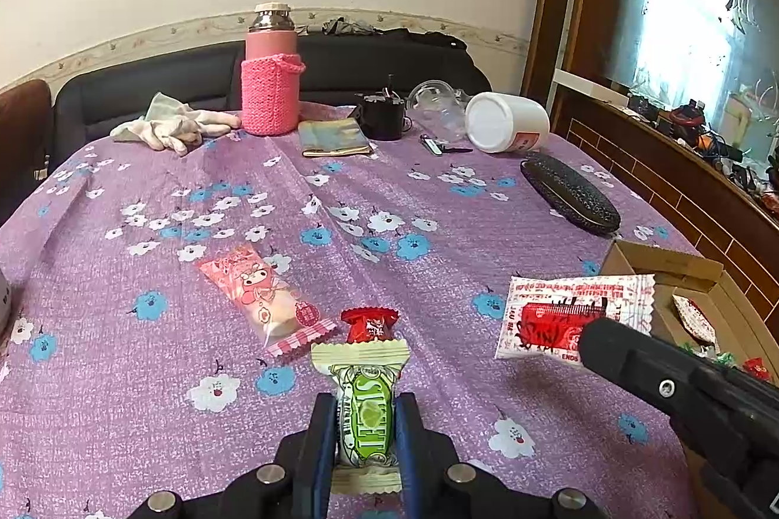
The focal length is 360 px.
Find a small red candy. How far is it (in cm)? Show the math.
Location: (369, 322)
Edge pixels: (349, 326), (396, 321)
Span in the image = sqrt((396 - 349)^2 + (326 - 321)^2) = 47 px
Actual span: about 2.5 cm
Depth = focal length * actual span / span in the image = 360 * 2.5 / 47 = 19.1 cm
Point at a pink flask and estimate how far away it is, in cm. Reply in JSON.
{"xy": [272, 78], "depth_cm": 38.1}
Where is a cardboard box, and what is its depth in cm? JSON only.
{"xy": [663, 266], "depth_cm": 25.5}
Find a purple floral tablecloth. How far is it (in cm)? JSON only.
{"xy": [180, 384], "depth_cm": 16.8}
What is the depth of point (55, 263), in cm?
21.6
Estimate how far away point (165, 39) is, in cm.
103.3
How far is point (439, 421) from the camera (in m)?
0.167
